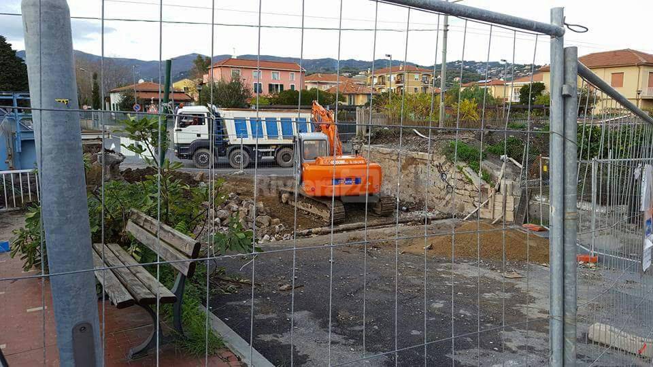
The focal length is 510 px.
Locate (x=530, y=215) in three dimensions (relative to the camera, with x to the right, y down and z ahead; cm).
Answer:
(522, 81, 1302)

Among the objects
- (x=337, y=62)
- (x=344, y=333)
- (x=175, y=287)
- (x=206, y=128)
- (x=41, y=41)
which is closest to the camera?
(x=41, y=41)

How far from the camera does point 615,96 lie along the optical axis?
3.15m

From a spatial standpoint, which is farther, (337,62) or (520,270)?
(520,270)

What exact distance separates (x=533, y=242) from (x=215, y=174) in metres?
9.69

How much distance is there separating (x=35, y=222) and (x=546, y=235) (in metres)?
9.58

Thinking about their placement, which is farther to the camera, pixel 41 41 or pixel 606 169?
pixel 606 169

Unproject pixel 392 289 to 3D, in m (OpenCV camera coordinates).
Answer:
(0.91, 1.45, 6.98)

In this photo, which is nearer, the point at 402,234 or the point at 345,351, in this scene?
the point at 345,351

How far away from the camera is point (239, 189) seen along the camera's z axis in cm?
1557

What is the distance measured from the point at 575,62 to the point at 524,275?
620cm

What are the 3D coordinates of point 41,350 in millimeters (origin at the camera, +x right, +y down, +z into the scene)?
(-2280, 1334, 4055)

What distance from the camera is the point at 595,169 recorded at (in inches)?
128

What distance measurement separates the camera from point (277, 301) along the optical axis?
6160 mm

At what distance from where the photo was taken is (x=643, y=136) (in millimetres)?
3748

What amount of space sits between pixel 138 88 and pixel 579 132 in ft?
23.5

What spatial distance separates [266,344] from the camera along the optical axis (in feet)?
15.8

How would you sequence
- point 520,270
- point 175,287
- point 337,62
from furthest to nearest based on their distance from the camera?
1. point 520,270
2. point 175,287
3. point 337,62

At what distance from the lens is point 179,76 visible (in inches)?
108

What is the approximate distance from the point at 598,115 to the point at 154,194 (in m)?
4.24

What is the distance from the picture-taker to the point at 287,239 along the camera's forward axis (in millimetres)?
11273

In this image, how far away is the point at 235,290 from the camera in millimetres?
6270

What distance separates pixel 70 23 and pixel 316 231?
9835 millimetres
